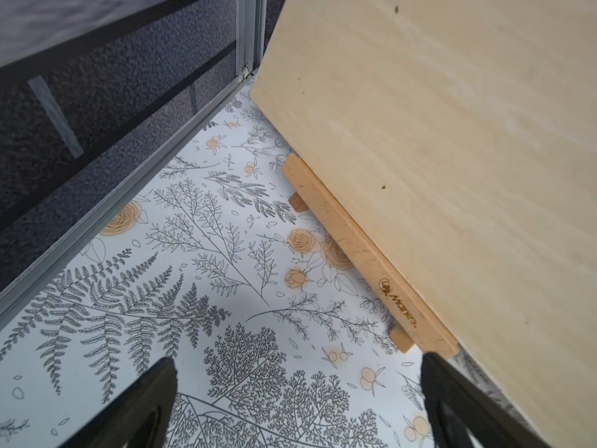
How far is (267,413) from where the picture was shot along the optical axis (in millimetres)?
174

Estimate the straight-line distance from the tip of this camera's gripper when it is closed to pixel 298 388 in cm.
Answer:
11.0

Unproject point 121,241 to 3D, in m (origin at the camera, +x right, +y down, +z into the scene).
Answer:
(-0.154, 0.014, 0.217)

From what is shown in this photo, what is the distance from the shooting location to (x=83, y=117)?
0.23 meters

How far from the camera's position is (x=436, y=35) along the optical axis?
6.10 inches

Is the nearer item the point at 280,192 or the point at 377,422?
the point at 377,422

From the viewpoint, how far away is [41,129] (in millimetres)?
201

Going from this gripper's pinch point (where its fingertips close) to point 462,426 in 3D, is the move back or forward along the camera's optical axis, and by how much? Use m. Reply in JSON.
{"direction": "back", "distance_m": 0.024}

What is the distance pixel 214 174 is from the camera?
278mm

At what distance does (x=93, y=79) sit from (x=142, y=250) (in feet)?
0.51

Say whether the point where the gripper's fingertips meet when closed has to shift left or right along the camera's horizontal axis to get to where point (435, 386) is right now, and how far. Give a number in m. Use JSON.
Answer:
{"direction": "right", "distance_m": 0.045}

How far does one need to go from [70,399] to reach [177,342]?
0.212 ft

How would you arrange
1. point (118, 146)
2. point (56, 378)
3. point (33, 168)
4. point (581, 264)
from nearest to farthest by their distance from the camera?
point (581, 264), point (56, 378), point (33, 168), point (118, 146)

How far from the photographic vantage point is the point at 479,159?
0.497 ft

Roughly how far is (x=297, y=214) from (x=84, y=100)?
8.75 inches

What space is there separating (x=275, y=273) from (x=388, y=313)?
111mm

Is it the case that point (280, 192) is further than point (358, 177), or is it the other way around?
point (280, 192)

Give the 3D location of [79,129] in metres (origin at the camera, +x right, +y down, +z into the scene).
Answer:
(-0.205, -0.083, 0.232)

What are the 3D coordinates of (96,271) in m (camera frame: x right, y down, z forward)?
(-0.162, 0.035, 0.199)

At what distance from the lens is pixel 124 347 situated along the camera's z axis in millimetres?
176

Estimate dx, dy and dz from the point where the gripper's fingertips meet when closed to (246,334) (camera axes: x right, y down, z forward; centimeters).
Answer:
(-4.0, 3.1, 10.1)

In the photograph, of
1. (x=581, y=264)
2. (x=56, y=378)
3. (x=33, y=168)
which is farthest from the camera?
(x=33, y=168)

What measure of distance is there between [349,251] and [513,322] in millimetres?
107

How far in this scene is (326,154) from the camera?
0.22m

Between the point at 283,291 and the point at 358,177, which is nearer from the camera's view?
the point at 358,177

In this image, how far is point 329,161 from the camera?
0.719 feet

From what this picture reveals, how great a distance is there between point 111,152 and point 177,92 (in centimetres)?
12.3
